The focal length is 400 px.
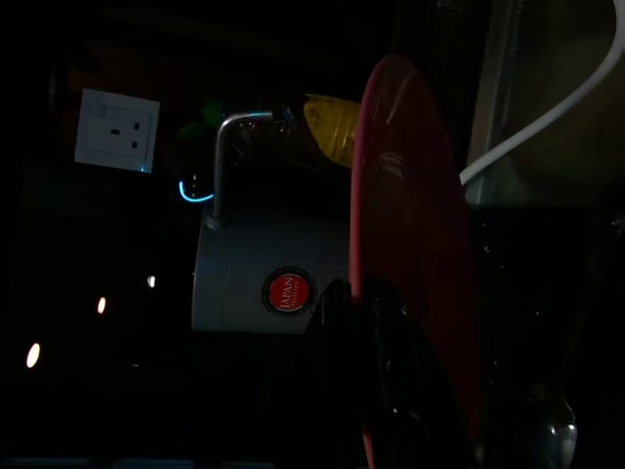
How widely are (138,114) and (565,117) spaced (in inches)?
18.53

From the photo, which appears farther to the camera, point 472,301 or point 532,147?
point 532,147

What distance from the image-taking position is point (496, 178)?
0.389 meters

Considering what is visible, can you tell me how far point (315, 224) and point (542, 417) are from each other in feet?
0.735

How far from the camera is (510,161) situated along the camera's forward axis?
383 mm

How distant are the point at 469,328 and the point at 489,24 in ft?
1.176

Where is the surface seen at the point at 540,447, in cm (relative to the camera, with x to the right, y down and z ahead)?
(14.8, 14.0, 25.5)

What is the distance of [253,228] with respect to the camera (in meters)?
0.348

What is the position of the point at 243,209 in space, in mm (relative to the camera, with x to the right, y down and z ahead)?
(-65, -22, 359)

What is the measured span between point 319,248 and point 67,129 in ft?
1.173

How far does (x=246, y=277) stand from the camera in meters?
0.344

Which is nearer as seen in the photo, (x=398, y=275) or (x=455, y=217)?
(x=398, y=275)

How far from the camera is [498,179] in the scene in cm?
38.6

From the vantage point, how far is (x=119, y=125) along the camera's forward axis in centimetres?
48.1

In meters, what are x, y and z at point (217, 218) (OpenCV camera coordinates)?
(-0.085, -0.014, 0.344)

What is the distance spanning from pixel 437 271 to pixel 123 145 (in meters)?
0.427

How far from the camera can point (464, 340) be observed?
8.21 inches

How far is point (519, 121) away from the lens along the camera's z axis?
41.0 centimetres

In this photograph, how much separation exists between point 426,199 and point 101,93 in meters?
0.452

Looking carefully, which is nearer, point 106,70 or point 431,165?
point 431,165

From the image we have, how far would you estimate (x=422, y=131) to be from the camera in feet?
0.629

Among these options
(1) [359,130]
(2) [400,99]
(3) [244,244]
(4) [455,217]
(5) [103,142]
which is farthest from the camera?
(5) [103,142]

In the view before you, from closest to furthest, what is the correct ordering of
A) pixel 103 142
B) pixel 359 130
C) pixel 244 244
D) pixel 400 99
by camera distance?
pixel 359 130 < pixel 400 99 < pixel 244 244 < pixel 103 142
